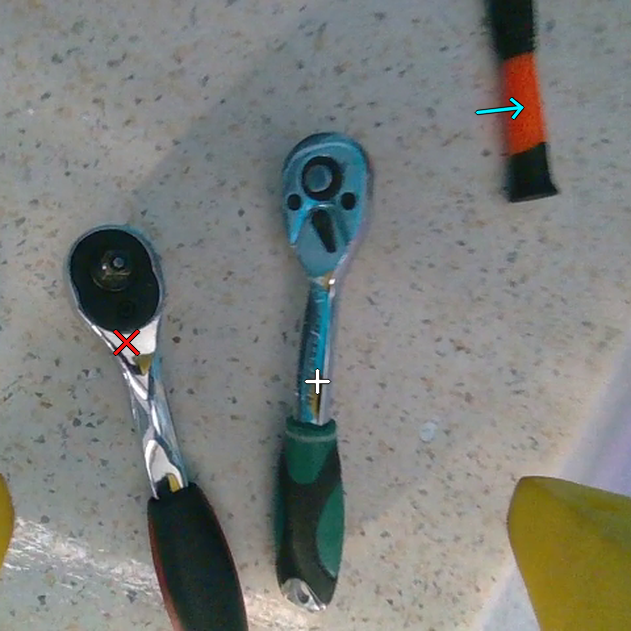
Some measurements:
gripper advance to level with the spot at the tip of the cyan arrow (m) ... 0.12
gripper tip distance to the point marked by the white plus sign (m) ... 0.07
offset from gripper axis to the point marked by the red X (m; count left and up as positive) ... 0.04, 0.00
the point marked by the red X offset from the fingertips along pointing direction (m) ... 0.06
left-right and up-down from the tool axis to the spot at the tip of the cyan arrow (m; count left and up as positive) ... -0.09, 0.06
